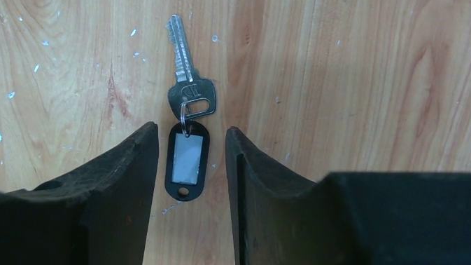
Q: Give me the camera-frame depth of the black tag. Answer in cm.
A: 16.5
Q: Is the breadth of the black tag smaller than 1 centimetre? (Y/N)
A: N
